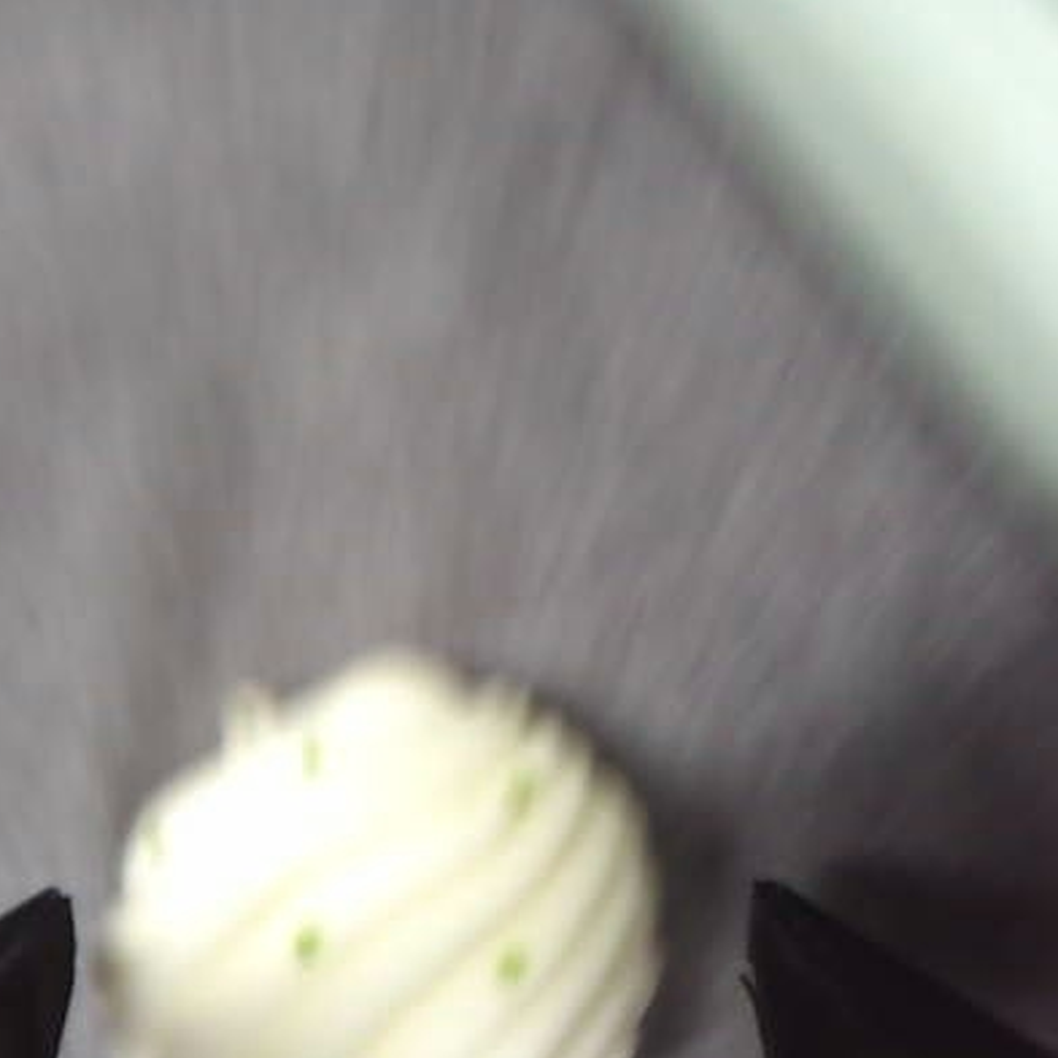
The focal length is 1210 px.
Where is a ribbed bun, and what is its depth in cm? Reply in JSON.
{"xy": [384, 937], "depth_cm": 11.4}
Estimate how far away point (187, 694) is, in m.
0.143
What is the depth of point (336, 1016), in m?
0.113
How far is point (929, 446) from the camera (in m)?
0.138
